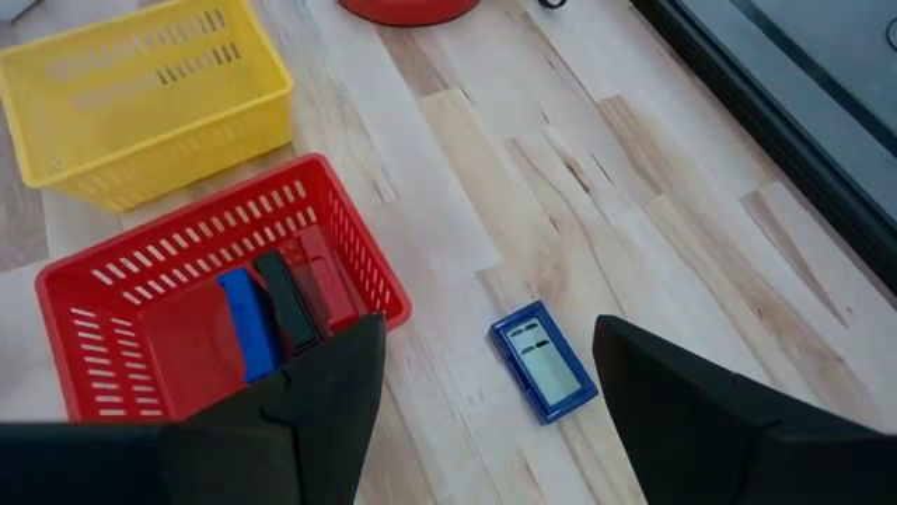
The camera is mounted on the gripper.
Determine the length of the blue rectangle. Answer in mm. 61
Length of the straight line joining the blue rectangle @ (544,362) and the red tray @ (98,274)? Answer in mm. 245
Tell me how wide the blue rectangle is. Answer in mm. 36
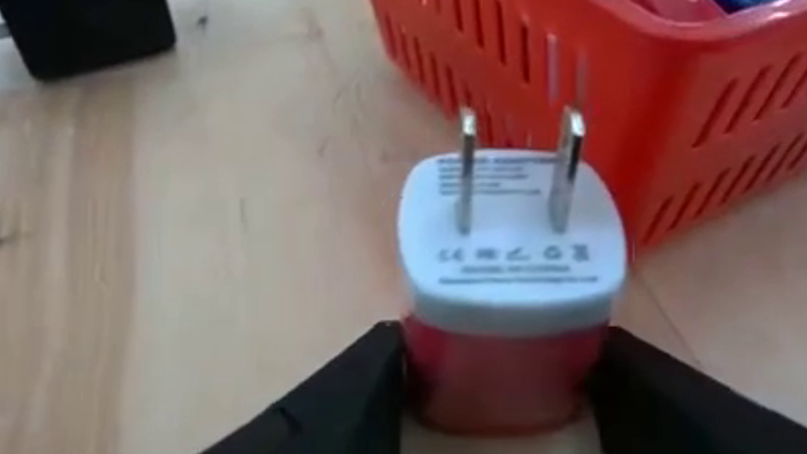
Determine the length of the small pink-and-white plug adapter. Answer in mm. 41
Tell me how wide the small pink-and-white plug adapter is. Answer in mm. 25
